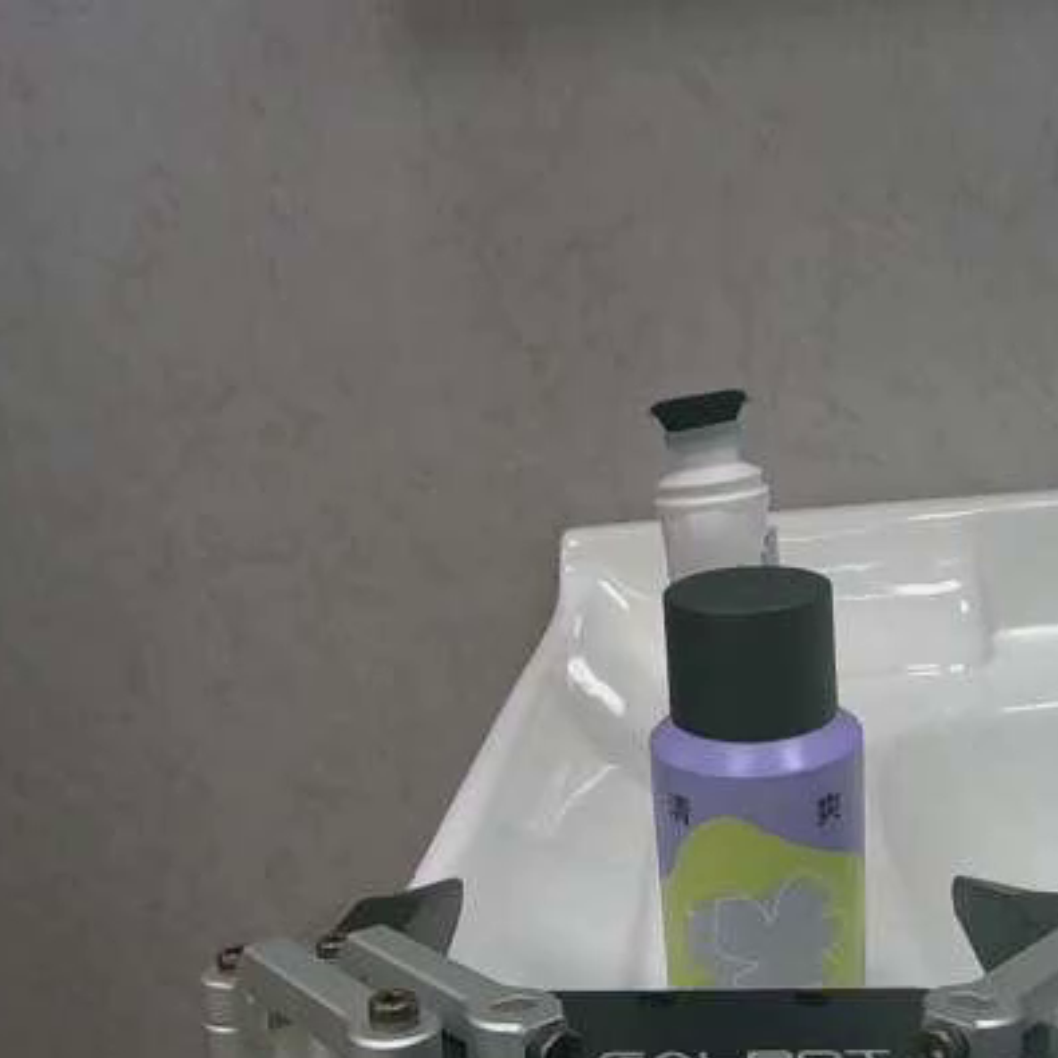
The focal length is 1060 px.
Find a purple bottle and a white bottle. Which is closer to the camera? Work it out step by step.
Purple bottle: pixel (756, 778), depth: about 19.7 cm
White bottle: pixel (711, 483), depth: about 34.5 cm
Depths: 19.7 < 34.5
Answer: purple bottle
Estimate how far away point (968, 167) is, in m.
0.504
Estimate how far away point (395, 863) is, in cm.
63.6
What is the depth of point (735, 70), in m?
0.496
